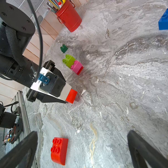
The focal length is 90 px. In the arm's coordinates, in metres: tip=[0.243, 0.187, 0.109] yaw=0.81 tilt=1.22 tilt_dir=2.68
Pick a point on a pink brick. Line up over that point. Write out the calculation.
Pink brick: at (76, 67)
Going straight down, the gripper lands at: (120, 146)
Error right in the image ≈ -0.080 m
Error up in the image ≈ 0.197 m
Image right, in the arm's axes = (cos(yaw), sin(yaw)) = (cos(0.81), sin(0.81)) = (0.689, 0.724)
Image up, in the arm's axes = (-sin(yaw), cos(yaw)) = (-0.724, 0.689)
Move = error right × image right + error up × image up = -0.080 × (0.689, 0.724) + 0.197 × (-0.724, 0.689) = (-0.198, 0.078) m
New position = tip + move = (0.243, 0.187) + (-0.198, 0.078) = (0.045, 0.265) m
Length of the move = √((-0.198)² + 0.078²) = 0.213 m
Lined up to begin with (within 0.02 m)? 0.213 ≥ 0.02, so no
